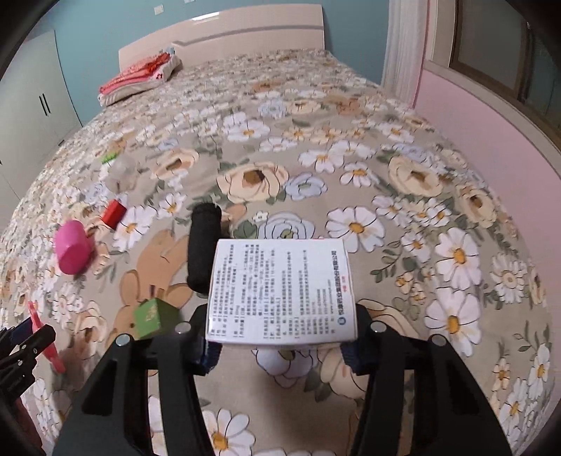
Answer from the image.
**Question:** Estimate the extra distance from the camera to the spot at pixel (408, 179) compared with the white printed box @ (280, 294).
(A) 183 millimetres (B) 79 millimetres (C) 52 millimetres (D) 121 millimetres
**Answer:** A

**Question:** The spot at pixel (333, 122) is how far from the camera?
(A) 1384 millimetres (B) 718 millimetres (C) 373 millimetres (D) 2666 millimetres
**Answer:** C

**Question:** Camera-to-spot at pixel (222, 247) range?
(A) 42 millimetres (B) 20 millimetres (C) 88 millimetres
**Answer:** C

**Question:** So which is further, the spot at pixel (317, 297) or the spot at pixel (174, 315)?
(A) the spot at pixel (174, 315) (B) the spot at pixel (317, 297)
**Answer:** A

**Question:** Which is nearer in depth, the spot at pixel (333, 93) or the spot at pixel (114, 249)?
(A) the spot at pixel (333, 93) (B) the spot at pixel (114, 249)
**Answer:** B

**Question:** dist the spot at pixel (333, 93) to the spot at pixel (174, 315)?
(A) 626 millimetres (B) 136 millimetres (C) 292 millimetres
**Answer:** A

